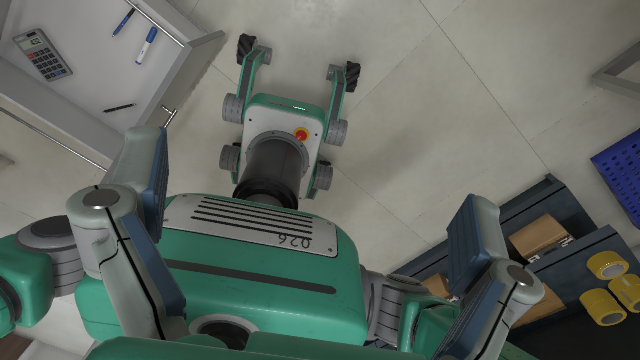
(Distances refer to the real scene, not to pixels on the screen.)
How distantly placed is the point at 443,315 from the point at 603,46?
4.293 feet

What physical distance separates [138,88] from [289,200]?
74.2 cm

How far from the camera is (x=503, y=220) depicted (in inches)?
54.57

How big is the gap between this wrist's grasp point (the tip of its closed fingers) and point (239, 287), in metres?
0.326

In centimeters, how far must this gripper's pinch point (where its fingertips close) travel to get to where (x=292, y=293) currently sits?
32.5

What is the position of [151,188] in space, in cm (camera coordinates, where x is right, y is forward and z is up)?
(-4.9, 8.4, -0.2)

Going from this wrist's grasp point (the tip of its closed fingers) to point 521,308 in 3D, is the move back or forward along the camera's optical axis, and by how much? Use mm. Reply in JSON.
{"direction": "back", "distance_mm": 41}

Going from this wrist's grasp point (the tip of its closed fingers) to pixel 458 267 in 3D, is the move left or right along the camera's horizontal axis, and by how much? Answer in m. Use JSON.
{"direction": "right", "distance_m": 0.050}

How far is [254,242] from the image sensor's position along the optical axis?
46.8cm

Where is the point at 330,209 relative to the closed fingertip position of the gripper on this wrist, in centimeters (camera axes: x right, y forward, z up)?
(5.5, 140.0, -15.4)

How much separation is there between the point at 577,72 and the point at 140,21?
1.581 meters

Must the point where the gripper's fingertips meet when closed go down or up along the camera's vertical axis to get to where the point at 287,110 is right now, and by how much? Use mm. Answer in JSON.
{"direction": "up", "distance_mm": 202}

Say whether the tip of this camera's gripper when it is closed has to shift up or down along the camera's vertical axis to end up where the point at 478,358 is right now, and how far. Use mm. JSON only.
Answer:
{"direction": "down", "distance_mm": 39}

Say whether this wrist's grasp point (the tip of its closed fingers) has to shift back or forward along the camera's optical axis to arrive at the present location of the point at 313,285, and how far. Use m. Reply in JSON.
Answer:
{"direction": "forward", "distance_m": 0.300}

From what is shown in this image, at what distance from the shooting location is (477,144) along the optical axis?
1.311 metres

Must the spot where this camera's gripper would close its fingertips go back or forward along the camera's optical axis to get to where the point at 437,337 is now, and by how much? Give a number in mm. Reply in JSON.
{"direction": "forward", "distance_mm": 247}

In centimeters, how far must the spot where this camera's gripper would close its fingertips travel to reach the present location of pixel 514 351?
34.9

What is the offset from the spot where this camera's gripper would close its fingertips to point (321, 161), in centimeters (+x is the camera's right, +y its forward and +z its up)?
(0.6, 118.4, 8.5)

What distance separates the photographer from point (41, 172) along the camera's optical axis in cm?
142.5

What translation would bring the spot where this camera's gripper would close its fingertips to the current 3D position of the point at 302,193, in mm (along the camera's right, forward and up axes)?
(-59, 853, -44)
